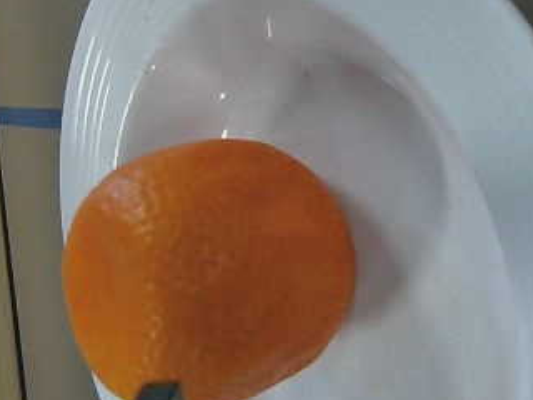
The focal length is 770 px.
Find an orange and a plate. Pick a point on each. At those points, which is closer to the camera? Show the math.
Orange: pixel (209, 259), depth ≈ 18.1 cm
Plate: pixel (282, 7), depth ≈ 20.3 cm
Comparison: 18.1 < 20.3
Answer: orange
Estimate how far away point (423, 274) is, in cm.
20.5
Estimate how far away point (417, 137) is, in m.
0.194
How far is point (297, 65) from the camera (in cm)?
21.6
